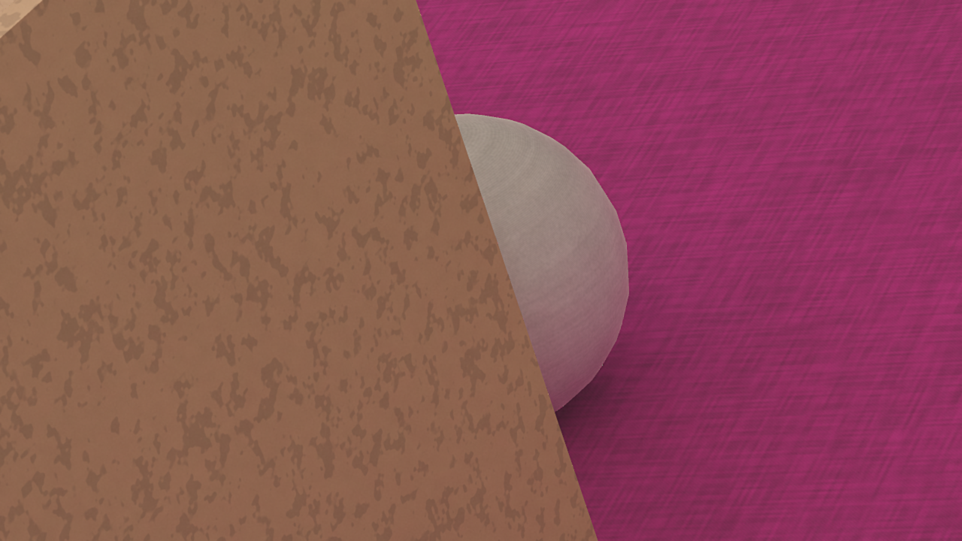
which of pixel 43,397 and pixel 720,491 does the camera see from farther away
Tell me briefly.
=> Farther: pixel 720,491
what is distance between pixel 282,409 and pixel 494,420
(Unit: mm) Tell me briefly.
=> Just about 59 millimetres.
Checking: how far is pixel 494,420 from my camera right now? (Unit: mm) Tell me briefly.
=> Somewhere near 655 millimetres.
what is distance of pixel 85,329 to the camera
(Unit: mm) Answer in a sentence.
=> That's 566 millimetres.
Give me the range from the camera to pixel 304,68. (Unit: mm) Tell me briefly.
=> 610 millimetres, roughly.
